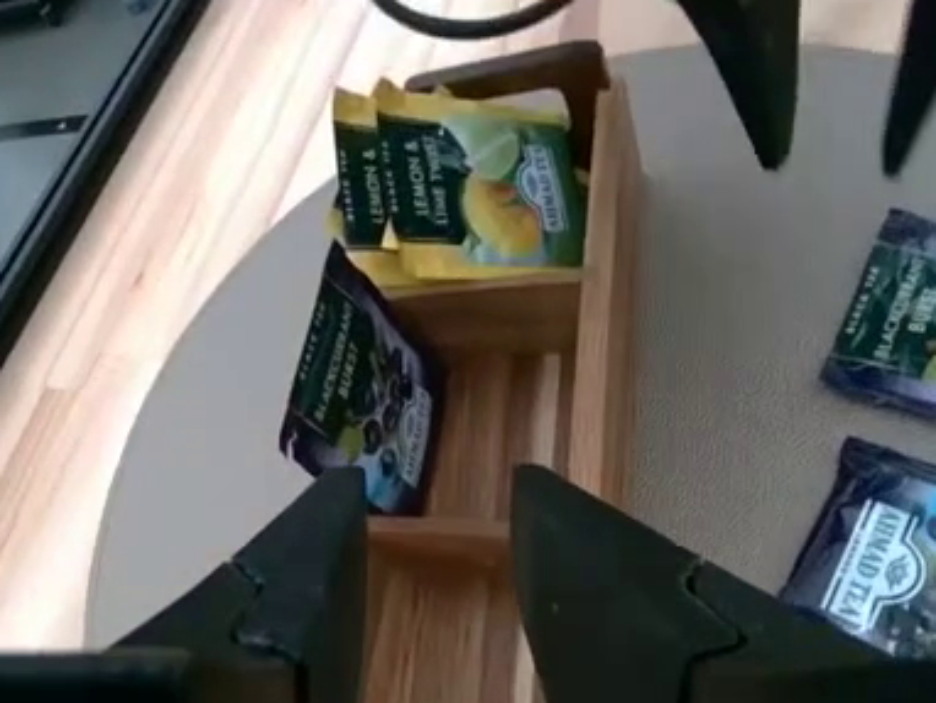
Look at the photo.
> from the fingertips, is the dark packet @ (363, 383) under 26 cm away
(Y/N)
Y
